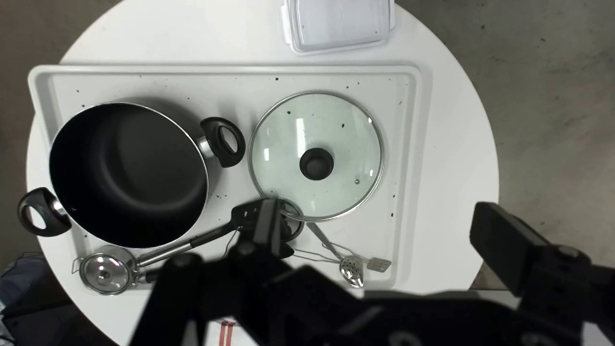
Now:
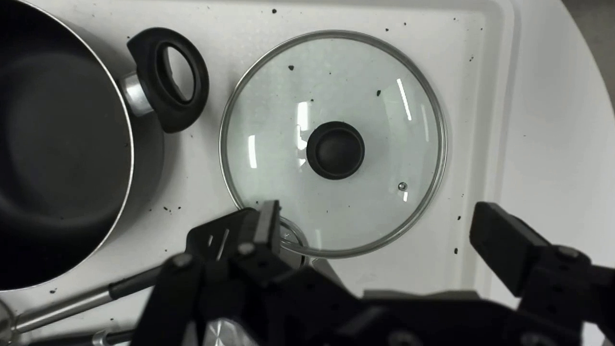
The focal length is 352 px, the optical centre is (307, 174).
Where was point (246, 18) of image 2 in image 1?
[259, 83]
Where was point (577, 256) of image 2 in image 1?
on the gripper
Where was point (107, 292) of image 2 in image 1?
[189, 244]
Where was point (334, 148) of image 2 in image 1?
[315, 165]
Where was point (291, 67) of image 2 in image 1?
[289, 112]
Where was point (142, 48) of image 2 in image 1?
[209, 128]
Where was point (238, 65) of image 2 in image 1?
[256, 112]
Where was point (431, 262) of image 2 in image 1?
[377, 221]
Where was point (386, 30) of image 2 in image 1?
[347, 87]
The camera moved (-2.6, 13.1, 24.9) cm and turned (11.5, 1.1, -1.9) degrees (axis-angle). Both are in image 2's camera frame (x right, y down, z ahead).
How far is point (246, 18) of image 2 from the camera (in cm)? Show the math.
Match in image 1: (259, 83)
Lens distortion: small
With the camera's turn undone = (259, 83) rotated by (-11.5, -1.1, 1.9) degrees = (255, 154)
Shift in y = 154 - 18 = 136 px
Pixels from centre = 154 - 174 = -20 px
Depth = (focal length * move down - pixels from centre * move ahead) / shift = (352 * 13.1 - (-20) * 24.9) / 136 = (4611.2 - (-498)) / 136 = 5109.2 / 136 = 37.6 cm
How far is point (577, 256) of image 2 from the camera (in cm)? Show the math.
Match in image 1: it moves with the camera, so can't triangulate
Depth by eye ≈ 11.4 cm
